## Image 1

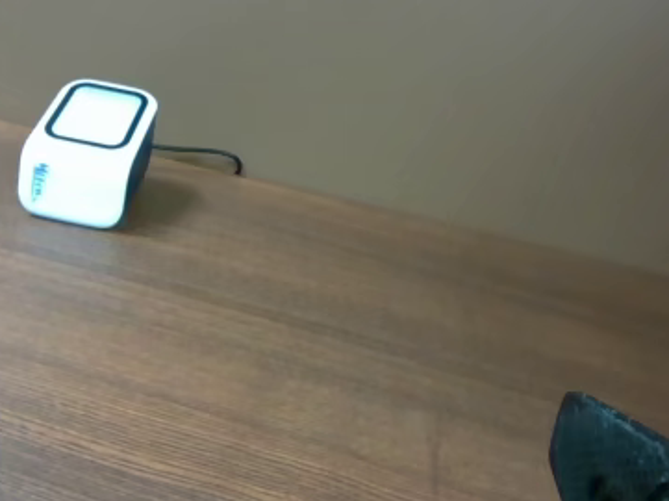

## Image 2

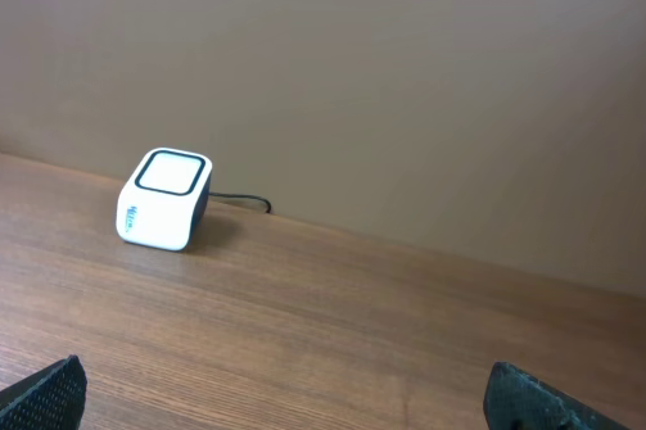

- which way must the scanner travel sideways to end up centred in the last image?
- right
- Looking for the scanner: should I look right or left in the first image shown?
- left
